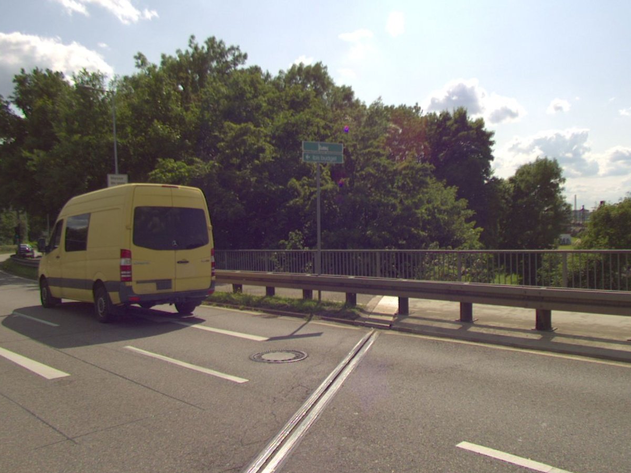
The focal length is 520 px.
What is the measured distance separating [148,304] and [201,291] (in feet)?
3.24

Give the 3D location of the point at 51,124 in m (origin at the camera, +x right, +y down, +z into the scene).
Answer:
(-16.49, -6.81, 33.15)

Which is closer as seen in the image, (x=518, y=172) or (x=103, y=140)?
(x=103, y=140)

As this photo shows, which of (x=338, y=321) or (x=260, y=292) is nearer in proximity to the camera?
(x=338, y=321)

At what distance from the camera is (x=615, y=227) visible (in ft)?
115

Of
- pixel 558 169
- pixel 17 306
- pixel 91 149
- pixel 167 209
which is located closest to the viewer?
pixel 167 209

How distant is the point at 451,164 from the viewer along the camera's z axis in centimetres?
5176

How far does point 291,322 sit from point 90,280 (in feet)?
13.3

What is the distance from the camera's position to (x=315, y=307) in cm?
1095

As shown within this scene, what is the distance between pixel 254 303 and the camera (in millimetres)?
12310

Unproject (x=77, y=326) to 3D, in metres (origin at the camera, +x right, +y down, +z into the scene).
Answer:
(-4.70, 1.73, 10.47)

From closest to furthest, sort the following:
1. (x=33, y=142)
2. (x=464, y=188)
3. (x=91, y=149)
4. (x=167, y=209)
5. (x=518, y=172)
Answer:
1. (x=167, y=209)
2. (x=91, y=149)
3. (x=33, y=142)
4. (x=464, y=188)
5. (x=518, y=172)

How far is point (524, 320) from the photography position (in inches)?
343

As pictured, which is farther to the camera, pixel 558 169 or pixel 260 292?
pixel 558 169

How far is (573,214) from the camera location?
59.7 m

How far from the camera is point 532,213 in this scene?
2582 inches

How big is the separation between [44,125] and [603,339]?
111ft

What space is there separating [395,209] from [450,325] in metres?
11.5

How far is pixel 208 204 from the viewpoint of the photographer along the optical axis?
1005 cm

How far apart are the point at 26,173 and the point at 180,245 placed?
24.6 m

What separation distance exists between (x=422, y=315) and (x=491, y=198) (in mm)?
43056

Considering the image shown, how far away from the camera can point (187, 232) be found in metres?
9.61

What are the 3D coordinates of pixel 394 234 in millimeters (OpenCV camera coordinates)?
(2801, -71, 18325)
